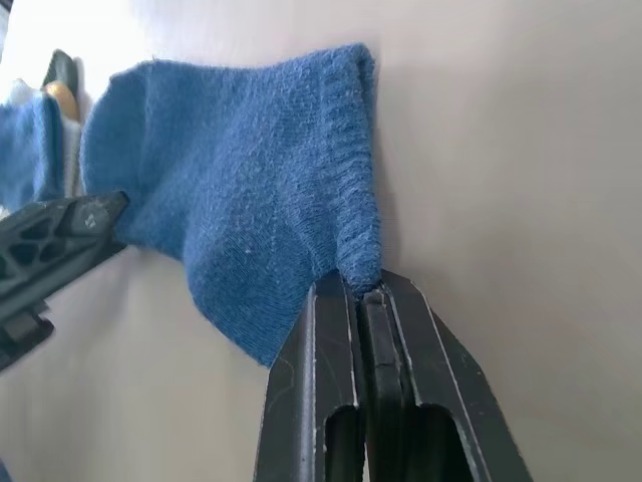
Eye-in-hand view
depth to the spot at (609, 290) (meters): 0.073
the spot at (236, 242)-the spot at (135, 273) closer to camera: spot at (236, 242)
the spot at (236, 242) distance from the spot at (539, 221) (meters): 0.079
camera-to-spot at (322, 226) distance (meters): 0.100
line length the spot at (135, 273) to the spot at (609, 290) (meters): 0.185
range to the spot at (539, 221) (meters): 0.081
est. distance the spot at (188, 204) to the spot at (322, 226) (meters): 0.066
farther item, the spot at (349, 151) vs the spot at (188, 204): spot at (188, 204)
